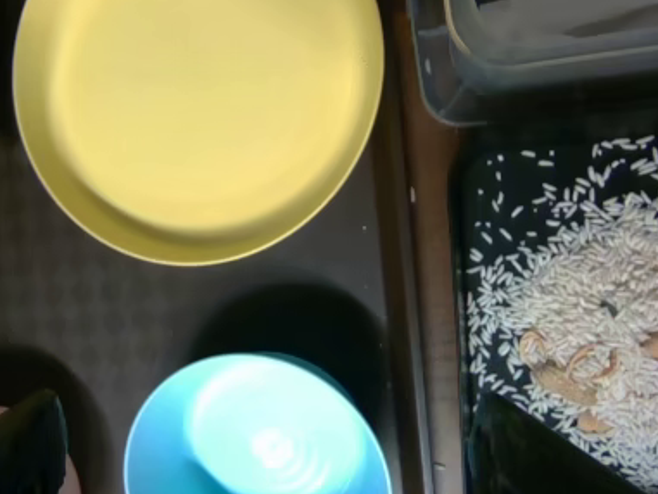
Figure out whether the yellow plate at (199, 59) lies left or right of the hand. left
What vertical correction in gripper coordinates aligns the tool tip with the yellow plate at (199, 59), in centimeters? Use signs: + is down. -3.6
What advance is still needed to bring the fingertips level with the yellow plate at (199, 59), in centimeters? 22.1
